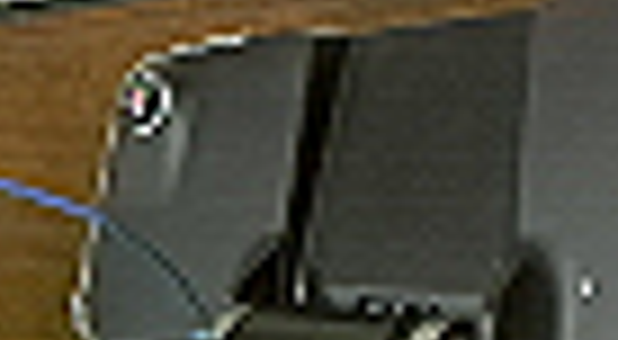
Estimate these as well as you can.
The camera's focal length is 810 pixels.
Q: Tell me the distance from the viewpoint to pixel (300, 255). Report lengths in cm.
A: 65.3 cm
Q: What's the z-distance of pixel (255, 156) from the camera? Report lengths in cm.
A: 68.1 cm
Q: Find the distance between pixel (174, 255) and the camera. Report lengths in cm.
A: 69.6 cm
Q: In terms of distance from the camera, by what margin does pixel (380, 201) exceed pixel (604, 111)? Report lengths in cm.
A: 12.7 cm
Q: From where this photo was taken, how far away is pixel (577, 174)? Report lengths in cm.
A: 51.3 cm
